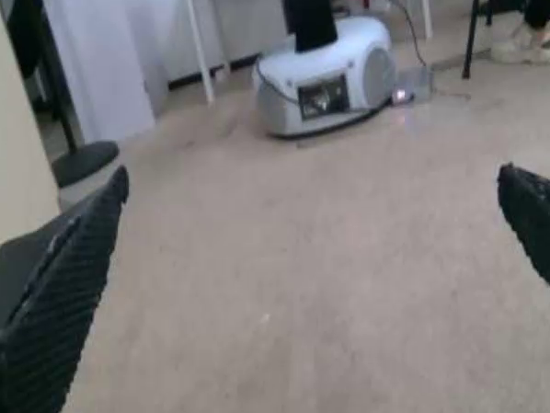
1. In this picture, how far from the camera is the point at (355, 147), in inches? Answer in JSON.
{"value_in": 58}
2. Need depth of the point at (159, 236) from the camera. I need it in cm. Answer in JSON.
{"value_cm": 136}
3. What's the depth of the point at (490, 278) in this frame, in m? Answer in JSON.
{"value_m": 0.85}
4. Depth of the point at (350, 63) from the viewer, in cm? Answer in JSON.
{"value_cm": 157}
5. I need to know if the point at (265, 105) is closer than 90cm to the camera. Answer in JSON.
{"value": false}
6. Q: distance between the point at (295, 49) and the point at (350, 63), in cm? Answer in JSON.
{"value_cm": 23}
